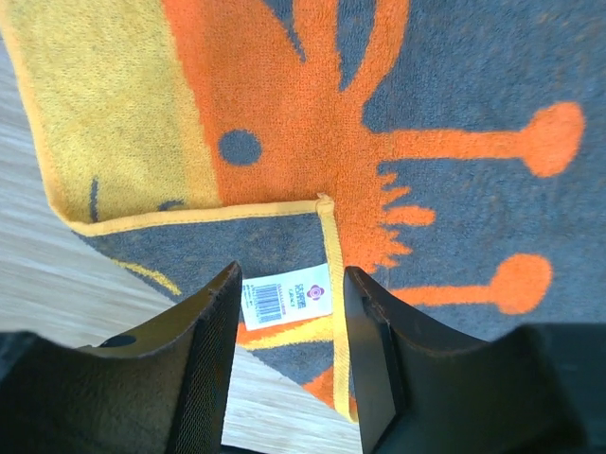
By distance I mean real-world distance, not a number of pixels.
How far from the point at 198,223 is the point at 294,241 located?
5.0 centimetres

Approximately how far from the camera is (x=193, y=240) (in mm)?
193

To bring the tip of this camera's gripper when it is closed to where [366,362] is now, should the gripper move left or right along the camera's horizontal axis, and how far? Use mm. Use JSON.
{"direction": "right", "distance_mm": 21}

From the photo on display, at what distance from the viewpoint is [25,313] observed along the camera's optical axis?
0.204 meters

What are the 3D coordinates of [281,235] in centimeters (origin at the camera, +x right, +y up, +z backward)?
(-1.2, -0.3, -19.4)

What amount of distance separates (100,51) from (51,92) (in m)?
0.030

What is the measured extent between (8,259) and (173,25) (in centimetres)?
14.7

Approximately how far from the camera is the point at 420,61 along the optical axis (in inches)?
6.57

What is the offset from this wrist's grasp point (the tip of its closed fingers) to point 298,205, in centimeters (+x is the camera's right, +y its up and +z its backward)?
(0.1, 3.0, -4.0)

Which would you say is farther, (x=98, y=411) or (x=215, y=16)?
(x=215, y=16)

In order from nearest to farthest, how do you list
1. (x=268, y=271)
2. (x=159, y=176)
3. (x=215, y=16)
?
(x=215, y=16) < (x=159, y=176) < (x=268, y=271)

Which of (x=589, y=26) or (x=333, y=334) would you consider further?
(x=333, y=334)

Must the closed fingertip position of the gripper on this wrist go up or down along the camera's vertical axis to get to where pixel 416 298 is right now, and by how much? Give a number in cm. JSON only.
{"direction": "down", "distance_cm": 2.2}

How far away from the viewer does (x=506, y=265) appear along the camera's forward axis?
20.9 cm

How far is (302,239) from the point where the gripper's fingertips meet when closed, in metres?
0.048

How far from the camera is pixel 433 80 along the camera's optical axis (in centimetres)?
17.0

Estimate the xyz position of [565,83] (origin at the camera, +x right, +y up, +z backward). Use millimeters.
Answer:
(124, 69, -174)

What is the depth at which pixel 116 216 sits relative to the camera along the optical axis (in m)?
0.188

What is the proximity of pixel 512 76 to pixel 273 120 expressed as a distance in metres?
0.114

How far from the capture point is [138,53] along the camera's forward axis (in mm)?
160

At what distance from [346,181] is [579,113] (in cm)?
11.8

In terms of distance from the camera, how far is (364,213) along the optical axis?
0.633 ft

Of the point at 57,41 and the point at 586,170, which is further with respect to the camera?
the point at 586,170

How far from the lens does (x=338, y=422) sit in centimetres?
24.7

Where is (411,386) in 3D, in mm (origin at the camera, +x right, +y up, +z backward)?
(19, -28, -65)

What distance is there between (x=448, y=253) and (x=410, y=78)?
94 millimetres

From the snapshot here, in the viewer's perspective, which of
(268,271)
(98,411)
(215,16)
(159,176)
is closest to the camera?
(98,411)
